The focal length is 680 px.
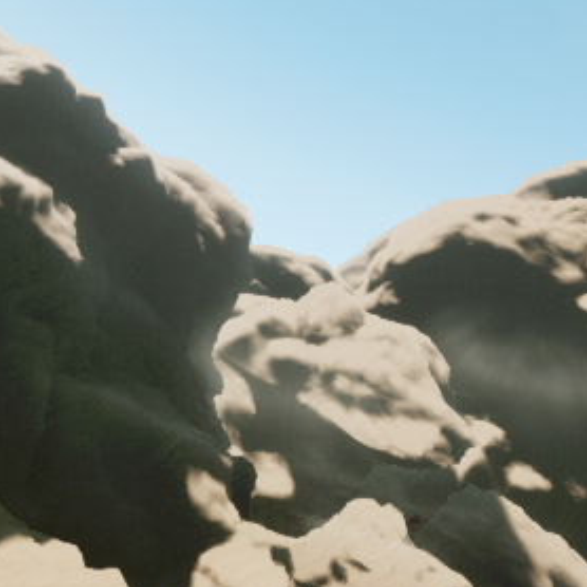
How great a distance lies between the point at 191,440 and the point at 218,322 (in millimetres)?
20721

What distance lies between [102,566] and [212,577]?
263 inches

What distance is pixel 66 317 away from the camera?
48120 millimetres

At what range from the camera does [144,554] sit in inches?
1699

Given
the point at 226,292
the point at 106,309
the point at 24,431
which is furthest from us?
the point at 226,292

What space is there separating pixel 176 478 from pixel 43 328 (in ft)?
44.9

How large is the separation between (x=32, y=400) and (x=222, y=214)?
3372 centimetres

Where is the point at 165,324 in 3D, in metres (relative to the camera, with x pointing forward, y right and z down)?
(59.60, -11.24, 2.58)

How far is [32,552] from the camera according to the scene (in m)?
32.3

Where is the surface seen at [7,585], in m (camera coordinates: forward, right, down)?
(28.51, -11.80, 11.99)

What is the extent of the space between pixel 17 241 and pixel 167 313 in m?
19.0

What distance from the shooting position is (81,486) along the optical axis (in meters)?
42.4

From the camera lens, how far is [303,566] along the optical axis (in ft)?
199

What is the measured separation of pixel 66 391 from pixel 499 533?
5505 cm

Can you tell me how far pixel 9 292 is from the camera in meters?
43.9

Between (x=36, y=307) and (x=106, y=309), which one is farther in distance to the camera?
(x=106, y=309)

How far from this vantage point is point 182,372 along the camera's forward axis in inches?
2410

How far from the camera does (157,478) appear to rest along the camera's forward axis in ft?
155

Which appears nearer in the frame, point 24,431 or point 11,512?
point 11,512

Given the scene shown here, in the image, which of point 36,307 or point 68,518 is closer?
point 68,518

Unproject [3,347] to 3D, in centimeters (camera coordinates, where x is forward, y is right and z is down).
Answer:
(4160, -1778, 321)

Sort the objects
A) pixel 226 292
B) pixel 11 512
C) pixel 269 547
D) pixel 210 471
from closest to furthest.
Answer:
pixel 11 512
pixel 269 547
pixel 210 471
pixel 226 292

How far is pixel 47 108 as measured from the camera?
56209mm
